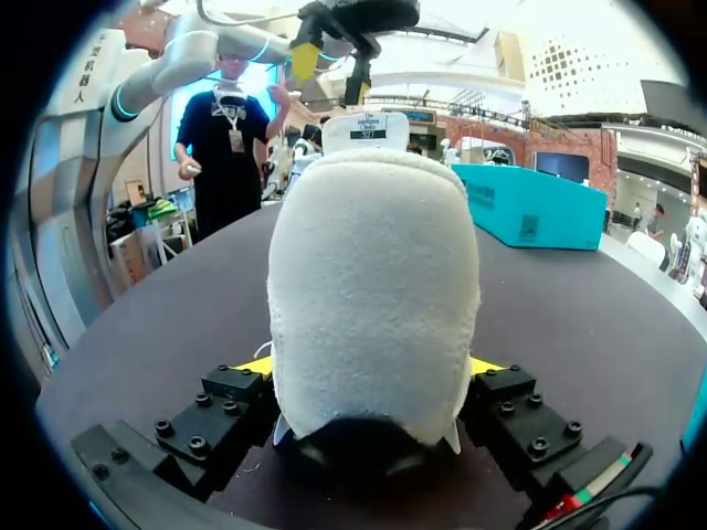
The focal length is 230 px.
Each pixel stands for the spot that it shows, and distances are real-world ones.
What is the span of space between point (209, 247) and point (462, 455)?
0.50 m

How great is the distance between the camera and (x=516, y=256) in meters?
0.32

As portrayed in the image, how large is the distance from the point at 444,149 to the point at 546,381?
18.171ft

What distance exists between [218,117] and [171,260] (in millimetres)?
932

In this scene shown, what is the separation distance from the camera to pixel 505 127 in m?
5.14

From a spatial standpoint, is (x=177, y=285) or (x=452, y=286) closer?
(x=452, y=286)

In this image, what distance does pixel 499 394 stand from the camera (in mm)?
64

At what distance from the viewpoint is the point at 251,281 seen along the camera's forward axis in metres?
0.26

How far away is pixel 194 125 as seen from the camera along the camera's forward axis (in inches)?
28.25

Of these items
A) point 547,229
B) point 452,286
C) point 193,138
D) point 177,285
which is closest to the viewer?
point 452,286

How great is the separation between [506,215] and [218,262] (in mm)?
498

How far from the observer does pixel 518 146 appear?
204.14 inches

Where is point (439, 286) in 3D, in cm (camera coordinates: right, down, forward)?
(1.8, 0.4, 5.7)

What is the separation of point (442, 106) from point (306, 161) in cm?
562.5

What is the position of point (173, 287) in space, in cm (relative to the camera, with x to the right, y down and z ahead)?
(-27.5, 2.3, 24.0)

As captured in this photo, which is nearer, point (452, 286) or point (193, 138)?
point (452, 286)

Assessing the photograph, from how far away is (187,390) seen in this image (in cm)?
10.9

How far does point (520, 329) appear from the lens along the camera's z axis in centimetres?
16.7

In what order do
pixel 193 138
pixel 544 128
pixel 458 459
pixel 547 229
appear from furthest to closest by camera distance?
pixel 544 128
pixel 193 138
pixel 547 229
pixel 458 459

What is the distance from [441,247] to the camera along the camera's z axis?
0.187ft

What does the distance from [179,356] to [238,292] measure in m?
0.11

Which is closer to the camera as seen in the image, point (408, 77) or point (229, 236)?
point (229, 236)

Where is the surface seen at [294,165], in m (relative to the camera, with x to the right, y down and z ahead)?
(-0.999, -1.413, 2.743)
